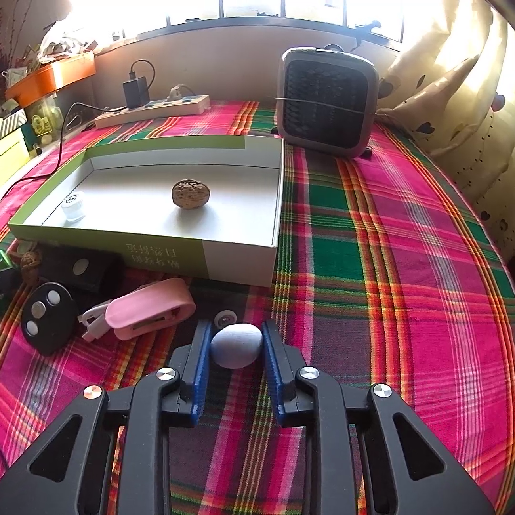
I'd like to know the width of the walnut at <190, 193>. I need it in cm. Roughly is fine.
3

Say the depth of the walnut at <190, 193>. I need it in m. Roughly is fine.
0.18

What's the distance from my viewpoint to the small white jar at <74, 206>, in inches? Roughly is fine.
7

